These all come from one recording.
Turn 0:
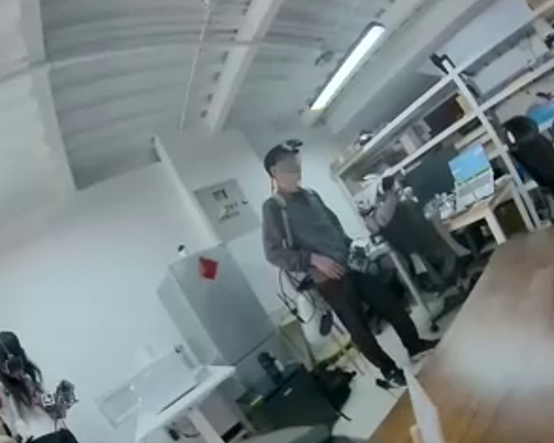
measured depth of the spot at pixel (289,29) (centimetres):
251
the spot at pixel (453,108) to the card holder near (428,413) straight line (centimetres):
367
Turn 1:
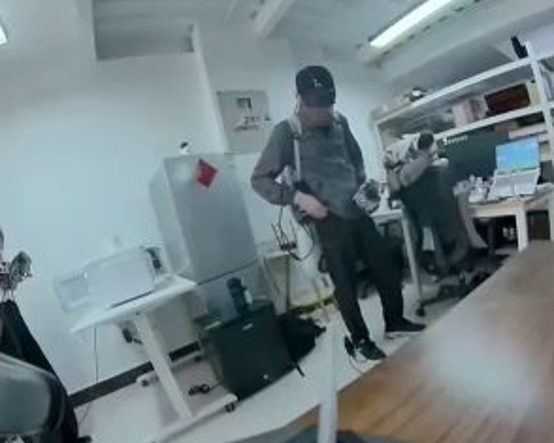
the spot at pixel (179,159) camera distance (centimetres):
188
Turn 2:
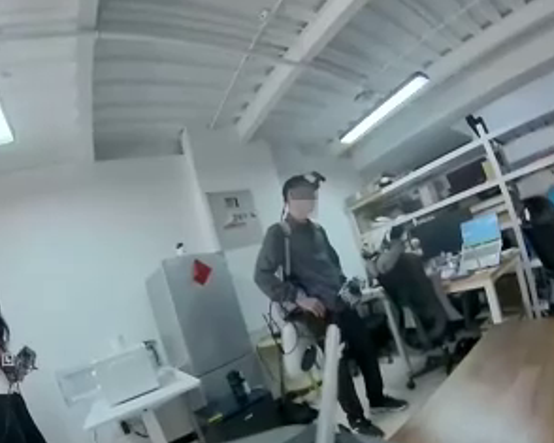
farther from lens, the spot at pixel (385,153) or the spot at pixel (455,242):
spot at pixel (385,153)
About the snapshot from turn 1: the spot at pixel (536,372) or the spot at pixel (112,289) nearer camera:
spot at pixel (536,372)
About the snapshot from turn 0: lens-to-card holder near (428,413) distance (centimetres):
18
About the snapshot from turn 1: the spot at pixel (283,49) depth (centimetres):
278
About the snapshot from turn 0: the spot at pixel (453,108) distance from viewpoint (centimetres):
292
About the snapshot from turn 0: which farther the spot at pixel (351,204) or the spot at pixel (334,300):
spot at pixel (351,204)
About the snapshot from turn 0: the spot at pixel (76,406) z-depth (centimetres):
177
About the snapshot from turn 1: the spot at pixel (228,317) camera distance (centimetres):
157
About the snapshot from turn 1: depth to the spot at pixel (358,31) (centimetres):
308
